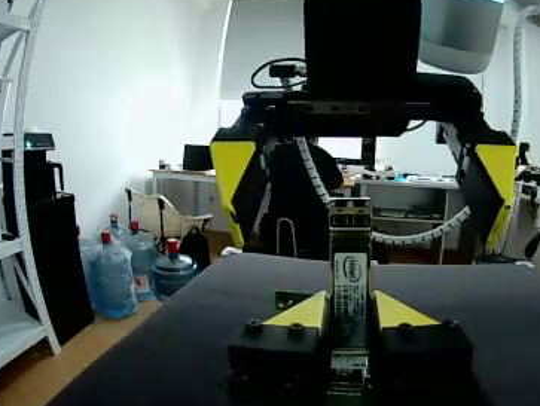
In camera coordinates, the slim silver optical module seen at (348,259) has a depth of 0.1 m.
The point at (112,244) sits 1.7 m from the camera.
Depth-wise, of the point at (423,189) and the point at (195,207), the nearer is the point at (423,189).
Between the point at (408,150) and the point at (240,281), the one that lies farther from the camera is the point at (408,150).
The camera is separated from the point at (237,0) by 2.9 m.
Measured from the camera, the point at (423,255) is 2.6 m away.
